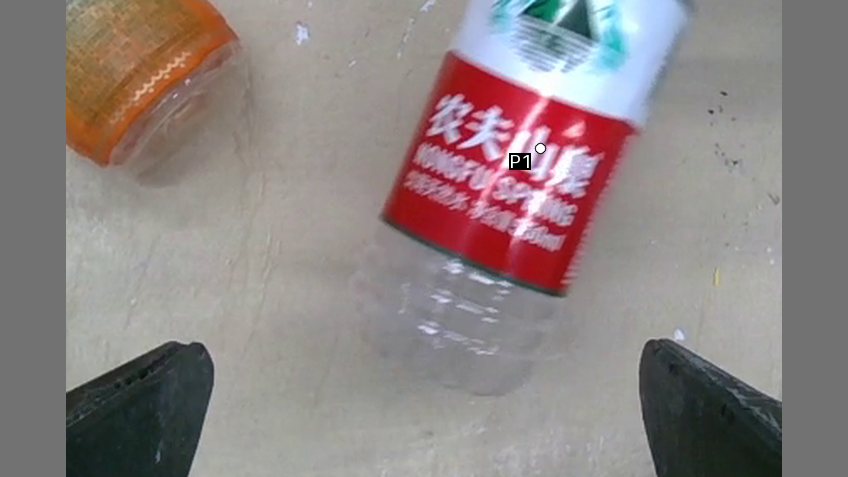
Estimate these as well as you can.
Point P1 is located three inches from the end effector's fingertips.
